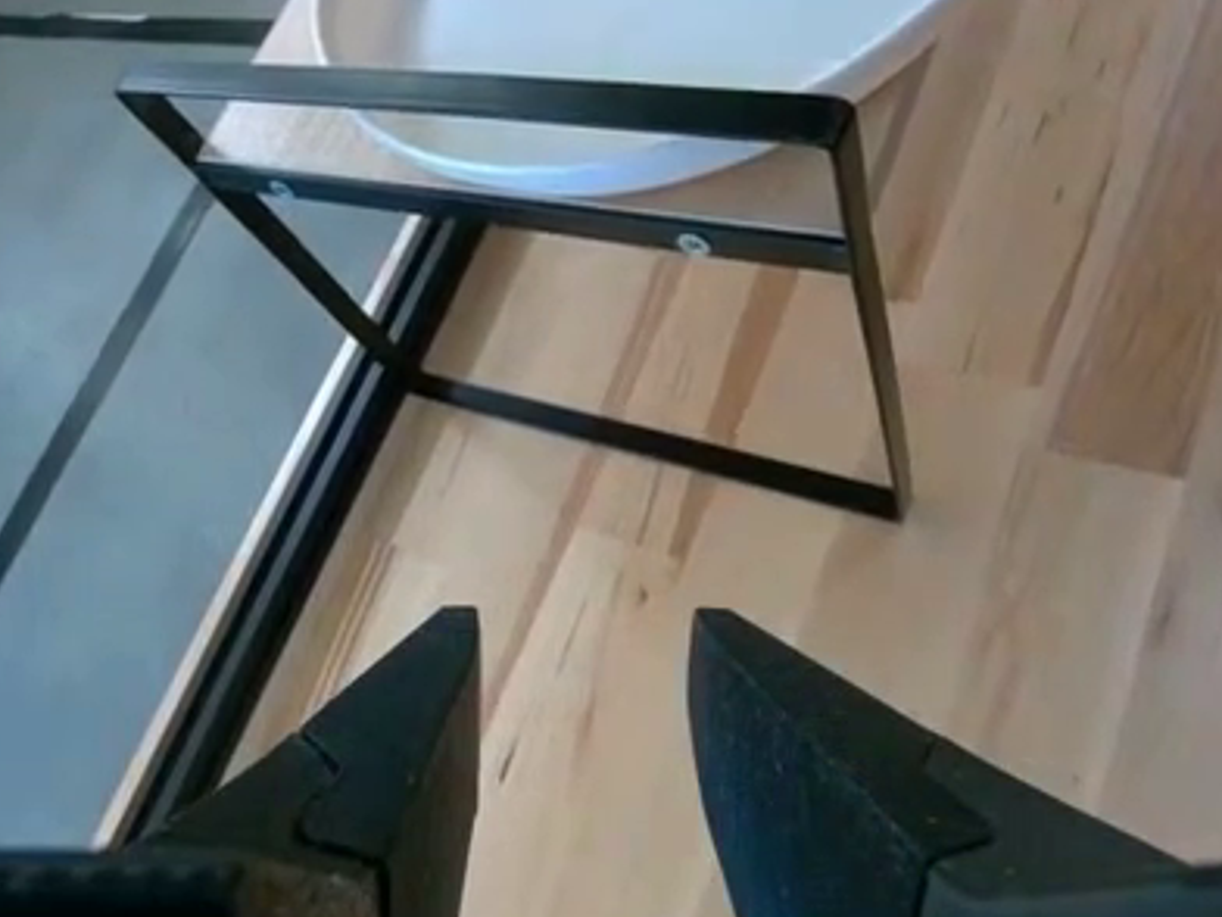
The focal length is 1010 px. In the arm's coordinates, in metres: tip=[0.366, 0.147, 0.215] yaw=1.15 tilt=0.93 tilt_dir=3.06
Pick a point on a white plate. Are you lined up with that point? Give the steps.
White plate: at (787, 1)
Spot straight below the gripper: (866, 890)
Offset right in the picture ≈ 0.032 m, after correcting for the viewing angle (in raw pixels, the point is left of the landing spot)
Offset up in the picture ≈ 0.174 m
Picture right, in the arm's axes = (cos(yaw), sin(yaw)) = (cos(1.15), sin(1.15)) = (0.408, 0.913)
Picture up, in the arm's axes = (-sin(yaw), cos(yaw)) = (-0.913, 0.408)
Move = offset right × picture right + offset up × picture up = 0.032 × (0.408, 0.913) + 0.174 × (-0.913, 0.408) = (-0.146, 0.100) m
Target = tip + move = (0.366, 0.147) + (-0.146, 0.100) = (0.220, 0.247) m
Length of the move = √((-0.146)² + 0.100²) = 0.177 m
Lined up (within 0.02 m)? 0.177 ≥ 0.02, so no
